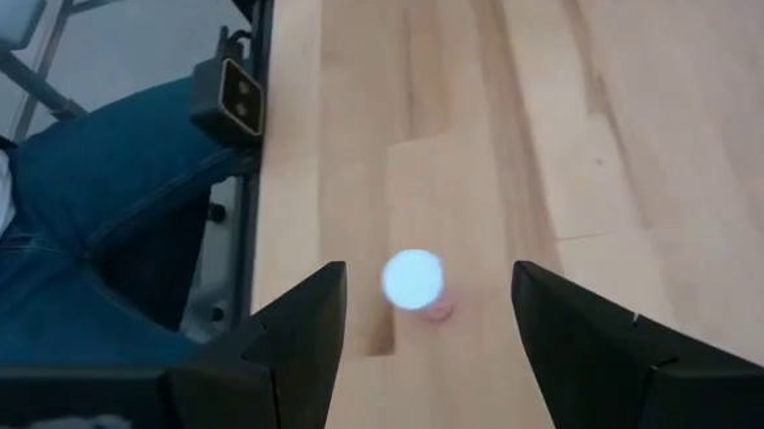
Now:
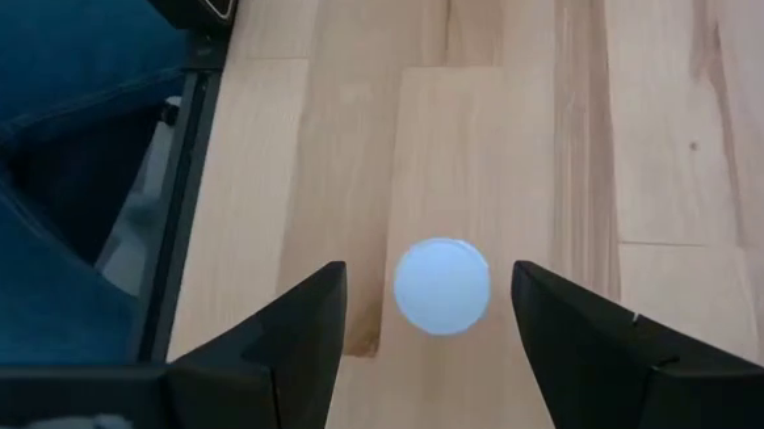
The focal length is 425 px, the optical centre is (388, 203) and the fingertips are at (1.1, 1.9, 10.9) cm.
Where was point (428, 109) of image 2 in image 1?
[407, 171]
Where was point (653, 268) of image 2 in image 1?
[585, 255]
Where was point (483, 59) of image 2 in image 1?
[441, 129]
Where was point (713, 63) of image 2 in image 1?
[603, 103]
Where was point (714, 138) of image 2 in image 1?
[613, 153]
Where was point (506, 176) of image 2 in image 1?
[467, 206]
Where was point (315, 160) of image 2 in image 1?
[332, 223]
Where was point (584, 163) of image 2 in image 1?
[522, 187]
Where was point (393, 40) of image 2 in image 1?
[375, 128]
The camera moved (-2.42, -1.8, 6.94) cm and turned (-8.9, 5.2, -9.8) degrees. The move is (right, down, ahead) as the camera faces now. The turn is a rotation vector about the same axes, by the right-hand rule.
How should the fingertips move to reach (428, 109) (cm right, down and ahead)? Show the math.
Match in image 1: (407, 171)
Lens distortion: small
With the camera's turn undone = (407, 171) rotated by (8.9, -5.2, 9.8) degrees = (380, 104)
Shift in x = 380 - 428 = -48 px
Pixels from centre = 380 - 388 = -8 px
Depth = (focal length * move right - pixels from centre * move ahead) / shift = (425 * (-2.42) - (-8) * 6.94) / (-48) = (-1028.5 - (-55.52)) / (-48) = -972.98 / (-48) = 20.3 cm
Right of the camera = (x - centre x) * depth / focal length = (428 - 388) * 20.3 / 425 = 1.9 cm
Down from the camera = (y - centre y) * depth / focal length = (109 - 203) * 20.3 / 425 = -4.5 cm
Offset = (right, down, depth) - fingertips = (1.9, -4.5, 20.3) - (1.1, 1.9, 10.9) = (0.8, -6.4, 9.4) cm
Between the fingers? no
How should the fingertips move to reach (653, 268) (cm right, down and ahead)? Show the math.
Match in image 1: (585, 255)
Lens distortion: small
With the camera's turn undone = (585, 255) rotated by (8.9, -5.2, 9.8) degrees = (532, 216)
Shift in x = 532 - 653 = -121 px
Pixels from centre = 532 - 388 = 144 px
Depth = (focal length * move right - pixels from centre * move ahead) / shift = (425 * (-2.42) - 144 * 6.94) / (-121) = (-1028.5 - 999.36) / (-121) = -2027.86 / (-121) = 16.8 cm
Right of the camera = (x - centre x) * depth / focal length = (653 - 388) * 16.8 / 425 = 10.5 cm
Down from the camera = (y - centre y) * depth / focal length = (268 - 203) * 16.8 / 425 = 2.6 cm
Offset = (right, down, depth) - fingertips = (10.5, 2.6, 16.8) - (1.1, 1.9, 10.9) = (9.4, 0.7, 5.9) cm
Between the fingers? no
